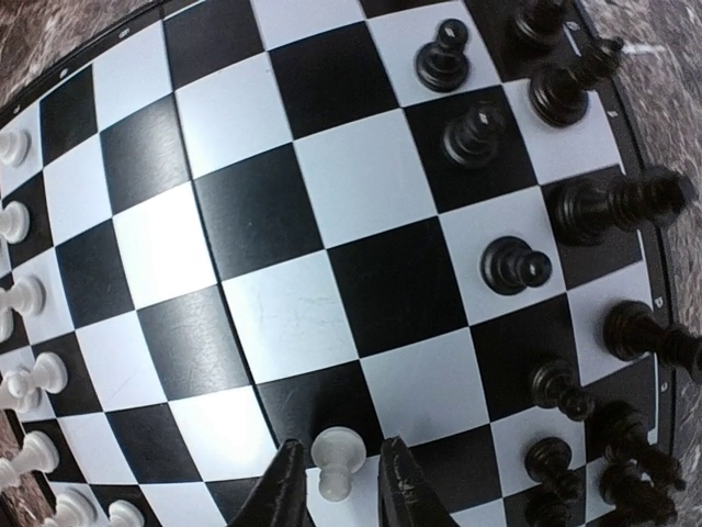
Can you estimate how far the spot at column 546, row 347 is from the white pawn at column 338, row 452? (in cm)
Somewhere around 6.6 centimeters.
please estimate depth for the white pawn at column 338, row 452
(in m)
The white pawn at column 338, row 452 sits about 0.093 meters away.
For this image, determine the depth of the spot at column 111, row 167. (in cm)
10.7 centimeters or so.
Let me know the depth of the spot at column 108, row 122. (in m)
Approximately 0.106 meters.
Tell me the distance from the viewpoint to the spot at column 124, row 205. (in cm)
Its depth is about 10.7 centimeters.
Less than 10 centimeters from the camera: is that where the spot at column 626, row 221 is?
Yes
